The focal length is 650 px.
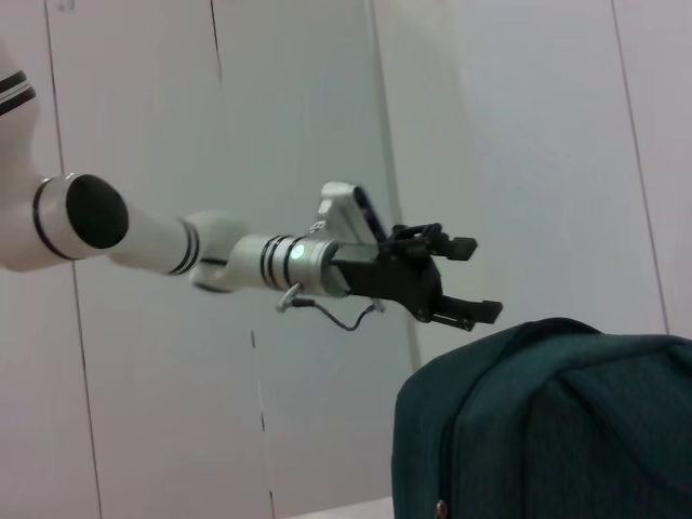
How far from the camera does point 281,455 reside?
55.14 inches

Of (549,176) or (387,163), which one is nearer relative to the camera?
(549,176)

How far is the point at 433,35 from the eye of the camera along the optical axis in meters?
1.209

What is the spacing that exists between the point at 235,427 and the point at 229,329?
208 mm

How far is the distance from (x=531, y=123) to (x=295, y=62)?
2.508 ft

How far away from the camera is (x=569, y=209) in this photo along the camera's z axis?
33.53 inches

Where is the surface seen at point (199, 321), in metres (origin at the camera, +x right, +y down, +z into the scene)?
(-0.333, 0.130, 1.418)

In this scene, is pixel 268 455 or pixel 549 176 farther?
pixel 268 455

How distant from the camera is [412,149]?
136.5 centimetres

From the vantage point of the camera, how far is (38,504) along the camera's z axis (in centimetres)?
133.9

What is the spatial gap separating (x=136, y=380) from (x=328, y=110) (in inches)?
28.69

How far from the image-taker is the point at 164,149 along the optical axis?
4.841ft

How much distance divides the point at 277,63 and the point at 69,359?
795 millimetres

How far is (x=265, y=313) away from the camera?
143.7cm

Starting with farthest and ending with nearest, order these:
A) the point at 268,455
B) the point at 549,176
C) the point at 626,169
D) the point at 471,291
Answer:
the point at 268,455 → the point at 471,291 → the point at 549,176 → the point at 626,169

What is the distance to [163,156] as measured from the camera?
1474mm

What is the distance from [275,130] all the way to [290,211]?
191mm

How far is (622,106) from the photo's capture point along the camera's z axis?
745 millimetres

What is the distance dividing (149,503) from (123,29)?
40.68 inches

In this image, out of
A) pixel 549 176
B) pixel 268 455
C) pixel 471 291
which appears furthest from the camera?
pixel 268 455

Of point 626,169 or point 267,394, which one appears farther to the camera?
point 267,394

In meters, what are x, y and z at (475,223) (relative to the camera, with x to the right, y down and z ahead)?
(0.206, -0.065, 1.109)

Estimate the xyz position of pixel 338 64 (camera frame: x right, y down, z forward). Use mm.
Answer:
(-34, -458, 1522)
